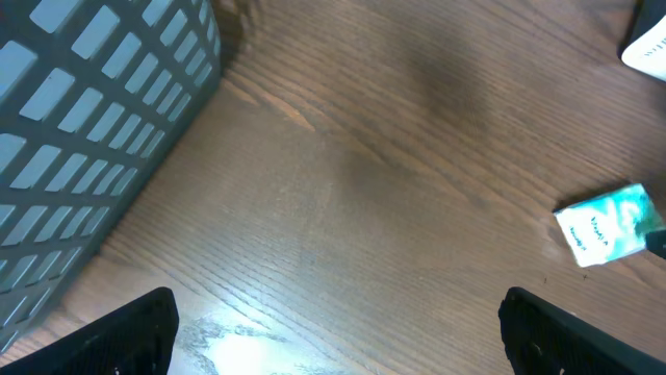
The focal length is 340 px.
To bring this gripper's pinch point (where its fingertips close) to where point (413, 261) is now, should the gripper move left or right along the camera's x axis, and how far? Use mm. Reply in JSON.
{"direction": "right", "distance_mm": 73}

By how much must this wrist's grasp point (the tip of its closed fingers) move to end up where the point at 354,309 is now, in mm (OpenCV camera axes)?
(18, 77, 212)

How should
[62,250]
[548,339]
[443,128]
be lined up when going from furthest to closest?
[443,128], [62,250], [548,339]

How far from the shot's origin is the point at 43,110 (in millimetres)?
157

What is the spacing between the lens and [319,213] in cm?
31.8

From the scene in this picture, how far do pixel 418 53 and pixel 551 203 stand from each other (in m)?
0.196

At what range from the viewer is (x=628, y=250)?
29.5 centimetres

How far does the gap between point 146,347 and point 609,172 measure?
40.5 cm

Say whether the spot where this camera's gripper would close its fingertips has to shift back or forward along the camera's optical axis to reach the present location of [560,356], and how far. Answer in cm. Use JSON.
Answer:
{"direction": "back", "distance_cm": 2.7}

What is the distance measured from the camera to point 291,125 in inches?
12.96

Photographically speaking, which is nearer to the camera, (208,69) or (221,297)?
(208,69)

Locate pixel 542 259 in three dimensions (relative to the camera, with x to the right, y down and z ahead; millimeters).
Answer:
(196, 68, 317)

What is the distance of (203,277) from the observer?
12.13 inches

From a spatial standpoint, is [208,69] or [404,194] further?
[404,194]

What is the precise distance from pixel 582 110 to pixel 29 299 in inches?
20.01

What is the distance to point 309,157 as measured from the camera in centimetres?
32.5

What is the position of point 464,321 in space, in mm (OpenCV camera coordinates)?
(118, 122, 308)

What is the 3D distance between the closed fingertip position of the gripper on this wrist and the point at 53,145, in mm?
175

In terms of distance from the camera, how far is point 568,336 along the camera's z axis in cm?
6.7

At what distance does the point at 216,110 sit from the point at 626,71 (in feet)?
1.373

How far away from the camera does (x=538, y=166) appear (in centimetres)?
32.9

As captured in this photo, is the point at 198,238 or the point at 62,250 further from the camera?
the point at 198,238

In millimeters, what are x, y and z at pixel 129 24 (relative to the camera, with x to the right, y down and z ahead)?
(-108, -86, 175)

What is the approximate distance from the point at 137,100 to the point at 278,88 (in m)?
0.144

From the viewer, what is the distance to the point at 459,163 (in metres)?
0.328

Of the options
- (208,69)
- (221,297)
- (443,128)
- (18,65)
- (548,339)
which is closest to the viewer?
(548,339)

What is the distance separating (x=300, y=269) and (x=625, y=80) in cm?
38.0
